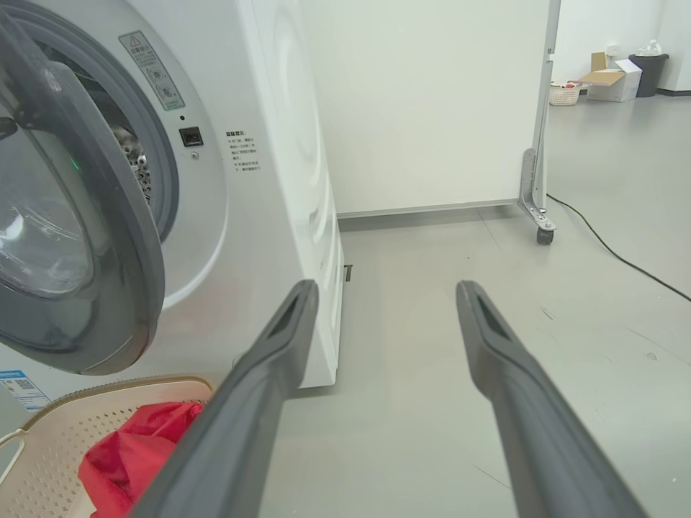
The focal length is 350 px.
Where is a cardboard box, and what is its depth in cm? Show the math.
Pixel: (615, 81)
Endpoints: (588, 73), (638, 87)
Span in the image = sqrt((638 - 588)^2 + (87 - 73)^2) = 52 px
Physical span: about 36.1 cm
Depth = focal length * physical span / span in the image = 350 * 36.1 / 52 = 243.0 cm
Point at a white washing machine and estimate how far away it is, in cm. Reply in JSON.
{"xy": [199, 162], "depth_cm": 41.7}
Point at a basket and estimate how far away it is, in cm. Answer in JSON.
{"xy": [39, 490], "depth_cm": 46.3}
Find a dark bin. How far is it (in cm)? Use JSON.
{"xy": [650, 63], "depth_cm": 241.9}
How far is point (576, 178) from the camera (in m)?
1.371
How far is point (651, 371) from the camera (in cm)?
61.0
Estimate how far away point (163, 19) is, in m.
0.328
